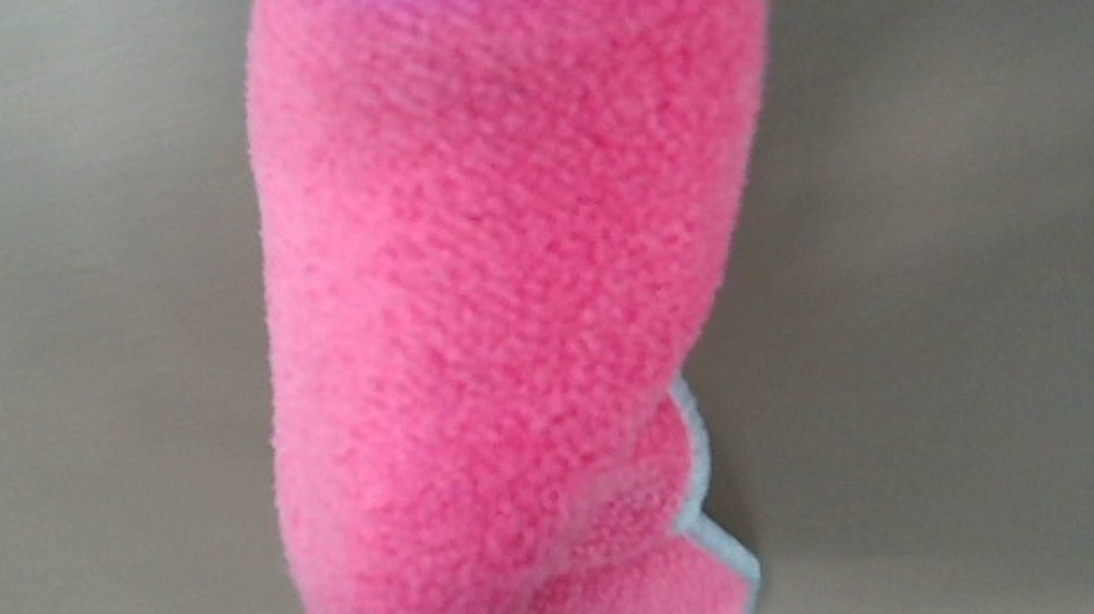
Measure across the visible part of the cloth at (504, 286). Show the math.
Real span ≈ 6.1 cm
Edges: (265, 286), (719, 286)
Apparent span = 719 - 265 = 454 px
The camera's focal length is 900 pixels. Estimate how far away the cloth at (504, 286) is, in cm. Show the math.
Distance from the camera = focal length · real span / apparent span = 900 · 6.1 / 454 = 12.1 cm
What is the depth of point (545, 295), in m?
0.112
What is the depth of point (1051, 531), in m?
0.175
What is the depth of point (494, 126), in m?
0.112
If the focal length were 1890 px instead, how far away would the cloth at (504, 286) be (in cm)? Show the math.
Distance from the camera = focal length · real span / apparent span = 1890 · 6.1 / 454 = 25.4 cm
